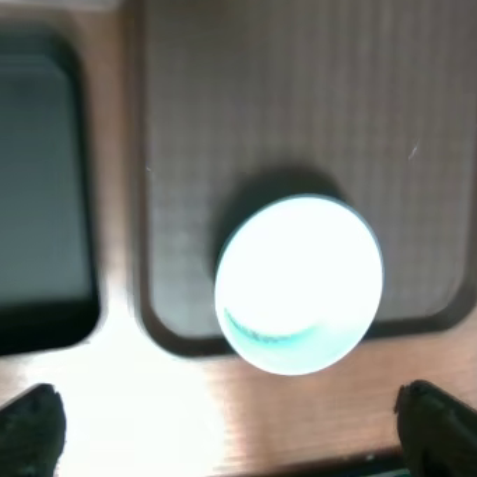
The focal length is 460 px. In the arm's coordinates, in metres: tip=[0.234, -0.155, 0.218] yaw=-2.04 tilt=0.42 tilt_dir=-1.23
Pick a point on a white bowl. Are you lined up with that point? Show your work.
White bowl: at (298, 284)
Going straight down, the gripper lands at: (129, 244)
Gap right in the image ≈ 0.124 m
Gap up in the image ≈ -0.035 m
Image right, in the arm's axes = (cos(yaw), sin(yaw)) = (cos(-2.04), sin(-2.04)) = (-0.452, -0.892)
Image up, in the arm's axes = (-sin(yaw), cos(yaw)) = (0.892, -0.452)
Move = gap right × image right + gap up × image up = 0.124 × (-0.452, -0.892) + (-0.035) × (0.892, -0.452) = (-0.087, -0.095) m
Target = tip + move = (0.234, -0.155) + (-0.087, -0.095) = (0.147, -0.250) m
Distance to move = √((-0.087)² + (-0.095)²) = 0.129 m
Lined up (within 0.02 m)? 0.129 ≥ 0.02, so no
